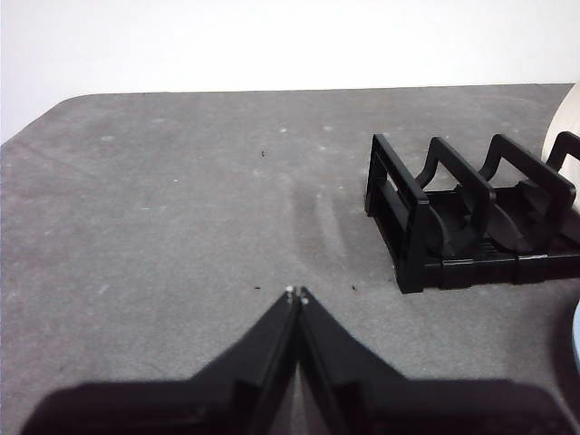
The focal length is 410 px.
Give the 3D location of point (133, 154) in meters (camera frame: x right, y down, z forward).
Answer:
(-0.203, -0.079, 0.513)

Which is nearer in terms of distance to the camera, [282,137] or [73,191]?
[73,191]

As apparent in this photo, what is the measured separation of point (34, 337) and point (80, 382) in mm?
56

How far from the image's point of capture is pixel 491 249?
0.325 meters

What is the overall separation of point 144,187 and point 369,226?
24.2 centimetres

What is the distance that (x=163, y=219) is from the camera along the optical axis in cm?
38.7

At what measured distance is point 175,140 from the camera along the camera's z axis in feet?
1.805

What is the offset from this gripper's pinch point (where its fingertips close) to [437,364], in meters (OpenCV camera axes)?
(0.086, 0.063, 0.120)

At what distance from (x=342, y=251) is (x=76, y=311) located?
0.204 meters

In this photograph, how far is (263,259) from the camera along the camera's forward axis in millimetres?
338

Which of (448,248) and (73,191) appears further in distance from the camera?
(73,191)

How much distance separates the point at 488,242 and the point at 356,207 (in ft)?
0.409

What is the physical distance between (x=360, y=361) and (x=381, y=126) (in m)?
0.542

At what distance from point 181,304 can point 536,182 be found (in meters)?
0.274

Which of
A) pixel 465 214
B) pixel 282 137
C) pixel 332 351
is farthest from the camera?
pixel 282 137

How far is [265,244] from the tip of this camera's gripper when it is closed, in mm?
225

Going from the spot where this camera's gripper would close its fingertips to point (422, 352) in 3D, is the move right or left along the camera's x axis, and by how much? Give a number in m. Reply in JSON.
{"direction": "right", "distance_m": 0.079}

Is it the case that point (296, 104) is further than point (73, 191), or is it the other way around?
point (296, 104)

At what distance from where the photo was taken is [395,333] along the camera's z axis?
0.897 ft

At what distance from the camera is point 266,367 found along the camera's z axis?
0.273 ft

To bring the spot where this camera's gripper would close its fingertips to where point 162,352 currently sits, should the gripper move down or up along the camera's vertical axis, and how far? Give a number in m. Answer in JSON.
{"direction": "down", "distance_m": 0.058}

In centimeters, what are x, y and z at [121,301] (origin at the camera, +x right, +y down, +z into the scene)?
(-12.6, 6.0, 29.8)

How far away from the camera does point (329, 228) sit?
0.375 metres

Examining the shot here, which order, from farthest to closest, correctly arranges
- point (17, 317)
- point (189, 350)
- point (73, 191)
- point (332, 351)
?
point (73, 191)
point (17, 317)
point (189, 350)
point (332, 351)

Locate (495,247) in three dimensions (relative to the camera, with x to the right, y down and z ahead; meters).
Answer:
(0.157, 0.024, 0.326)

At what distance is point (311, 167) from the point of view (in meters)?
0.482

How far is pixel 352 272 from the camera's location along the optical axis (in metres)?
0.324
